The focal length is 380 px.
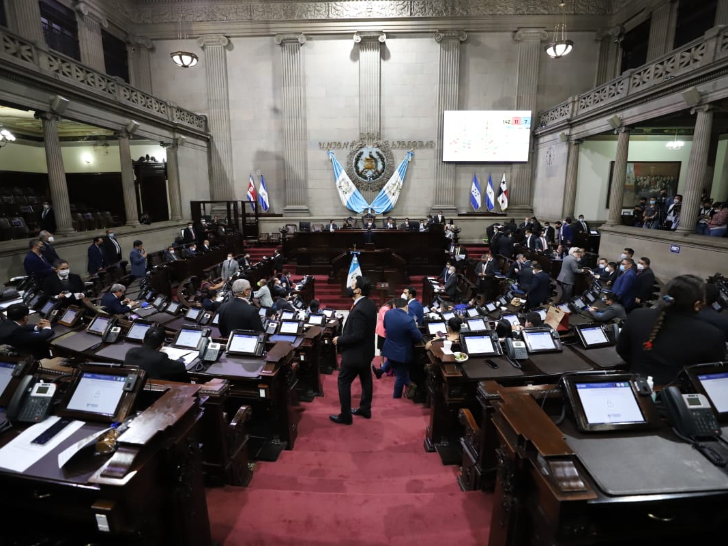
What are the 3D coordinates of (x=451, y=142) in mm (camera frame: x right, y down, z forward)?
(3840, -5740, 16766)

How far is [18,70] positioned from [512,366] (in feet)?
37.7

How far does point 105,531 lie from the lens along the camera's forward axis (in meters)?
1.80

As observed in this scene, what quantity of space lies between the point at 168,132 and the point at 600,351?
1570 centimetres

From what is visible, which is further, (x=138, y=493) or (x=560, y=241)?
(x=560, y=241)

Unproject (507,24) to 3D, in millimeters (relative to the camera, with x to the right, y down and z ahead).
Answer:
(6066, -10508, 16091)

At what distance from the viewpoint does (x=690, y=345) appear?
2521 millimetres

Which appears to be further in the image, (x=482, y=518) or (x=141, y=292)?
(x=141, y=292)

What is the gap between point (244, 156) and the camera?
1735 centimetres

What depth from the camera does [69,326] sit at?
4.98m

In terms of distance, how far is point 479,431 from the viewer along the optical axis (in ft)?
10.4

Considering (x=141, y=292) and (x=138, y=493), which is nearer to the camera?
(x=138, y=493)

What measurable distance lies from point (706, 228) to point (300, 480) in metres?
11.1

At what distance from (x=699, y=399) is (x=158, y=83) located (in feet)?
68.3

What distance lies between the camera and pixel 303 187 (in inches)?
681

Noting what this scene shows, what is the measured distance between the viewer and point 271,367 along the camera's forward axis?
3637 mm

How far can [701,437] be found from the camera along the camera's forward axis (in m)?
2.12

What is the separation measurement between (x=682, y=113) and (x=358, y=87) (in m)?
11.6

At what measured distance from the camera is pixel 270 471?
11.5ft

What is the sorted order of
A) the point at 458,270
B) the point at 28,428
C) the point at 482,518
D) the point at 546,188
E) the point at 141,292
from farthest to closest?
the point at 546,188
the point at 458,270
the point at 141,292
the point at 482,518
the point at 28,428

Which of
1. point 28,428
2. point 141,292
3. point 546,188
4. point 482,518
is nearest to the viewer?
point 28,428

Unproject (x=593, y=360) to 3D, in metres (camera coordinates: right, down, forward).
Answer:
(2.31, 0.89, 3.87)

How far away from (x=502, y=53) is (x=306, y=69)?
8545 millimetres
